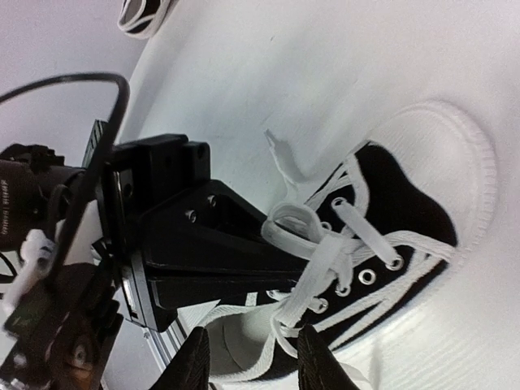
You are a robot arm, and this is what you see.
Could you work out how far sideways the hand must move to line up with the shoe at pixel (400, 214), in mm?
For the shoe at pixel (400, 214): 72 mm to the right.
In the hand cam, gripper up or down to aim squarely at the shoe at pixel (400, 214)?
Go up.
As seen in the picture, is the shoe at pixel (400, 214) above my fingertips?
Yes.
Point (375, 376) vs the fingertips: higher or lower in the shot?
In the shot, point (375, 376) appears lower than the fingertips.
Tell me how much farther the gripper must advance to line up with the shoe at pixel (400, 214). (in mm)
Something like 49 mm.
